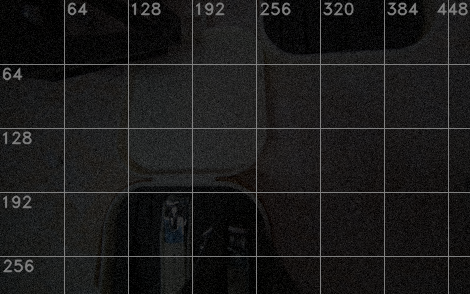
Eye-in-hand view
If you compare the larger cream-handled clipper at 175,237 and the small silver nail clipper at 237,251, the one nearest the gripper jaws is the small silver nail clipper.
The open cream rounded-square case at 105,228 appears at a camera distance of 0.117m.
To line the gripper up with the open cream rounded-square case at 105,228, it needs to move 0.093m to the left.
